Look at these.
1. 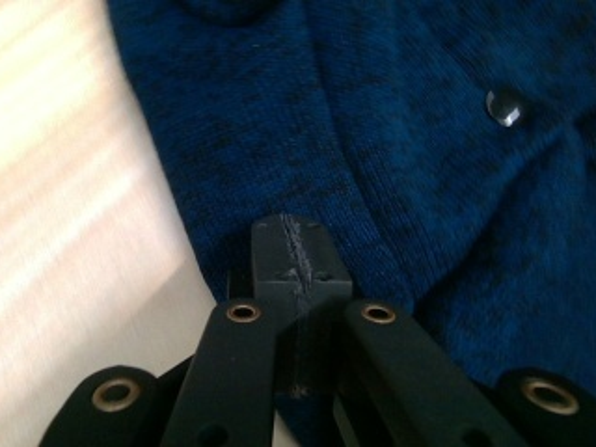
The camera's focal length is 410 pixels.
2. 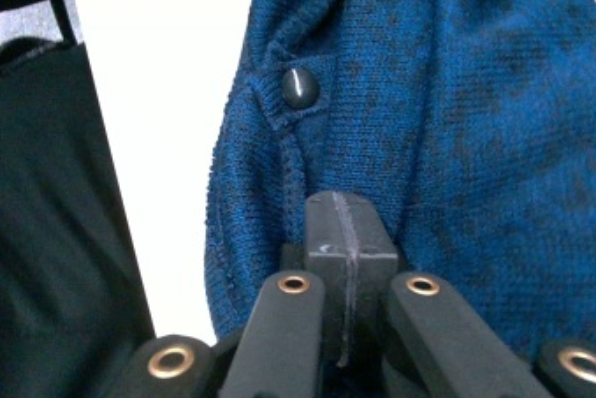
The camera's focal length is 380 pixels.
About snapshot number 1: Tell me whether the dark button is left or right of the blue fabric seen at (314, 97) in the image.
Right
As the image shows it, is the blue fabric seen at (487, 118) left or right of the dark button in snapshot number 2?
Right
